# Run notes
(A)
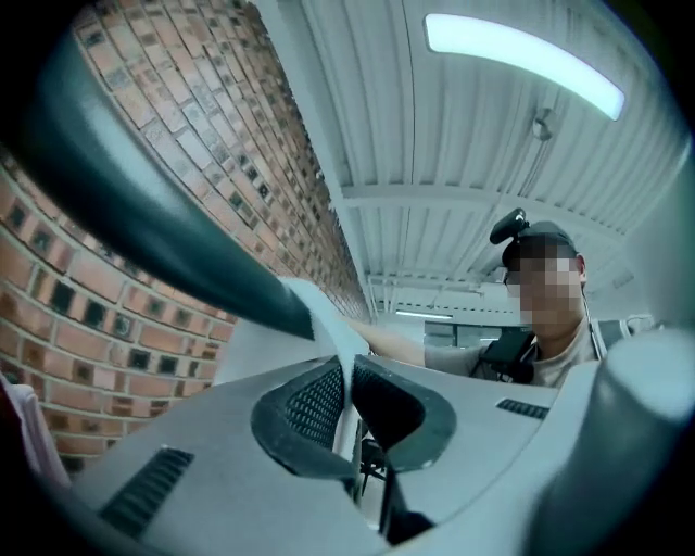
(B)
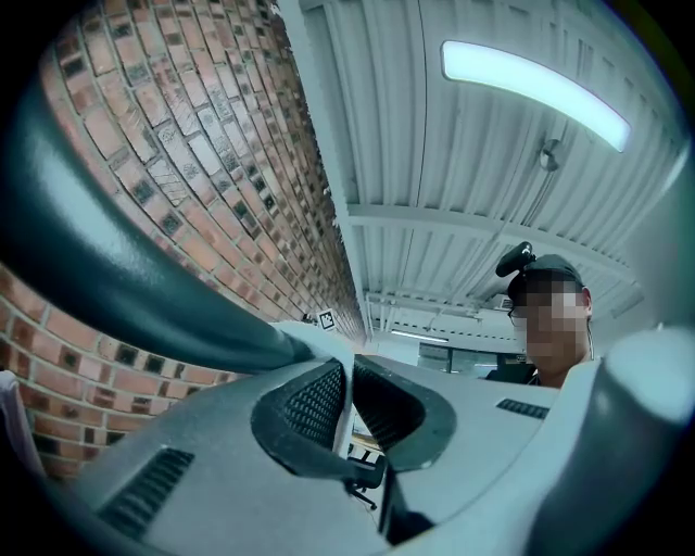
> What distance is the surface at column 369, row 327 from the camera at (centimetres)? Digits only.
354
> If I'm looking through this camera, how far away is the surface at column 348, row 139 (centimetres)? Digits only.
104
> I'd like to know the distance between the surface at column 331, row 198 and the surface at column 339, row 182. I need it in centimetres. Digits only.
19
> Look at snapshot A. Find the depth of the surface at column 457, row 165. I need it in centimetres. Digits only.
103
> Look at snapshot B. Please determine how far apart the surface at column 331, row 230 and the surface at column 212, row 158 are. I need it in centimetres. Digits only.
85
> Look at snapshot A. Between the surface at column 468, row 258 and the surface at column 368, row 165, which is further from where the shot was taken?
surface at column 468, row 258
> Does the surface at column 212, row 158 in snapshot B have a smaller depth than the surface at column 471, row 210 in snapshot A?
Yes
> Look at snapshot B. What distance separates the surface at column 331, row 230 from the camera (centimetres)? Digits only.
111
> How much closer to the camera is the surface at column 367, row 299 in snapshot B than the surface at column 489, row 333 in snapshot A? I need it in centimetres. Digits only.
89
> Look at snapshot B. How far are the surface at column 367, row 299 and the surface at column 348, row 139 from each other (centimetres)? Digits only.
214
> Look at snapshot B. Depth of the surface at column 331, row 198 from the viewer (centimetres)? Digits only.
102
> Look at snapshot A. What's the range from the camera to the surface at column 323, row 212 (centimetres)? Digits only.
101
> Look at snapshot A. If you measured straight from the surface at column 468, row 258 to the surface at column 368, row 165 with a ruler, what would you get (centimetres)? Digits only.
182
